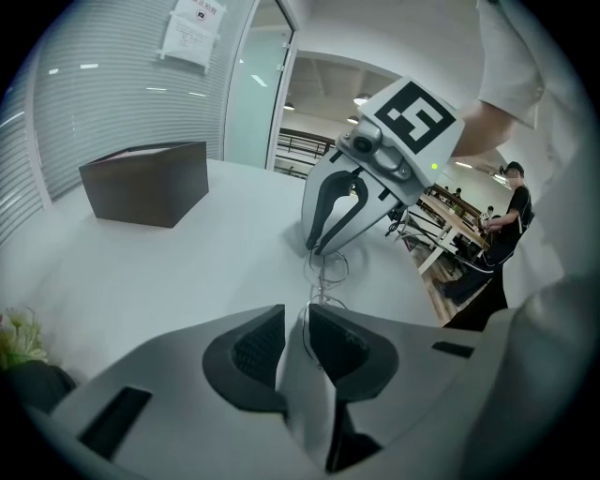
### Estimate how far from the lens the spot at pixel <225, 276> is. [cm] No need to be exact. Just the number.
13

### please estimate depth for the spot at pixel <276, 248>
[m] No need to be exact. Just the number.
0.17

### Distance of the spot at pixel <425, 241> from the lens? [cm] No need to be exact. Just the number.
205

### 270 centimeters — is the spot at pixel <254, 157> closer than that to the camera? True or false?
true

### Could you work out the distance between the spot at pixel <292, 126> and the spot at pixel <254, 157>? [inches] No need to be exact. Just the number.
139

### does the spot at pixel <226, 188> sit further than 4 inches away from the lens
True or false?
true

